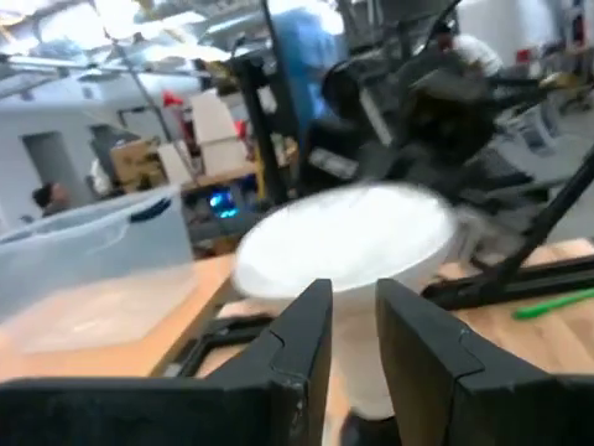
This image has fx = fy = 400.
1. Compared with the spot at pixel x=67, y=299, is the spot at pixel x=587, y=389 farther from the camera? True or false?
False.
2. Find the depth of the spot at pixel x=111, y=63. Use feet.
Around 18.0 feet.
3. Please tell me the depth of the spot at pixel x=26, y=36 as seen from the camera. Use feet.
Around 15.2 feet.
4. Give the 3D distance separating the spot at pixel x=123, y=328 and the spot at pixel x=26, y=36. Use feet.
Around 17.0 feet.
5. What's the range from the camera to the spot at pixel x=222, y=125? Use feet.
Around 7.6 feet.
